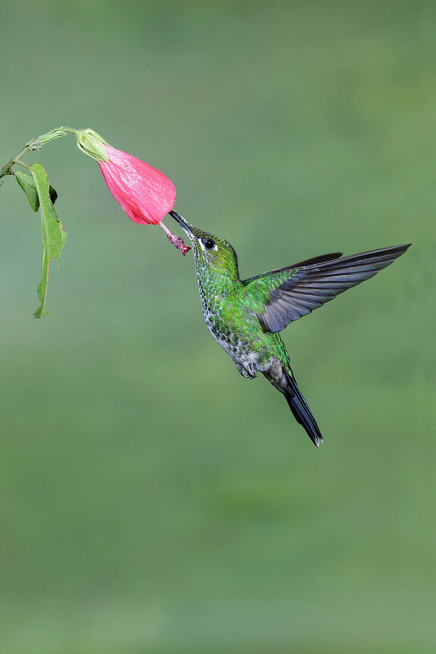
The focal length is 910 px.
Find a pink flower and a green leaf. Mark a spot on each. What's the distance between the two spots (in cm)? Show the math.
Pink flower: pixel (132, 183), depth: about 37.7 cm
Green leaf: pixel (48, 233), depth: about 38.3 cm
Offset across the image: about 4.1 cm
Depth offset = 38.3 - 37.7 = 0.6 cm
Straight-line distance = sqrt(offset across the image^2 + depth offset^2) = sqrt(4.1^2 + 0.6^2) = 4.1 cm
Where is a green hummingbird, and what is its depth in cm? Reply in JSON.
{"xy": [272, 307], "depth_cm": 42.8}
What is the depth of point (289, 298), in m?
0.425
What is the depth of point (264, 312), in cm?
42.7
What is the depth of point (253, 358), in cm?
41.7
